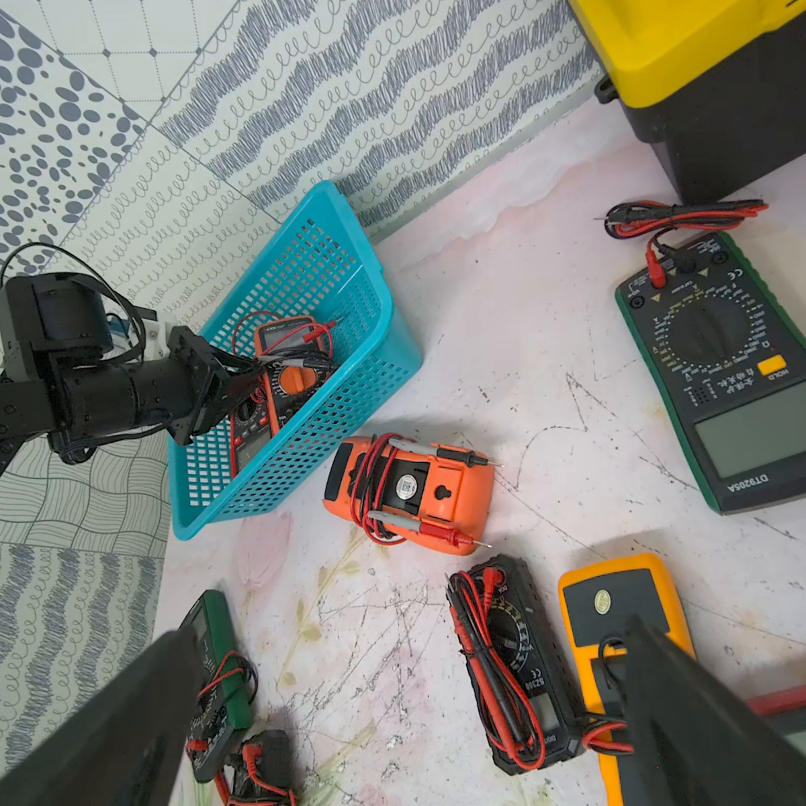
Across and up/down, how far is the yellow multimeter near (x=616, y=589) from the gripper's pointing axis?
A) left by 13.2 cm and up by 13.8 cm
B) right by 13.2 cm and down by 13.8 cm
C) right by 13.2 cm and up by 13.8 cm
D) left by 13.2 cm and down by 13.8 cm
B
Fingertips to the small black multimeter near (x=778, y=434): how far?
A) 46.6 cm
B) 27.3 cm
B
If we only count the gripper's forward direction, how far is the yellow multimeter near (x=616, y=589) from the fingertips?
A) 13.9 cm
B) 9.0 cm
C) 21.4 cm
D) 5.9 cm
A
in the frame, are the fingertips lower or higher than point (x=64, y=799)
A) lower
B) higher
B
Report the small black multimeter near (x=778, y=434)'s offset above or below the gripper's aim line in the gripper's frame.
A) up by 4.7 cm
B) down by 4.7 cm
B
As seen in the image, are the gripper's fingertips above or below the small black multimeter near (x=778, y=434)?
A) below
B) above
A
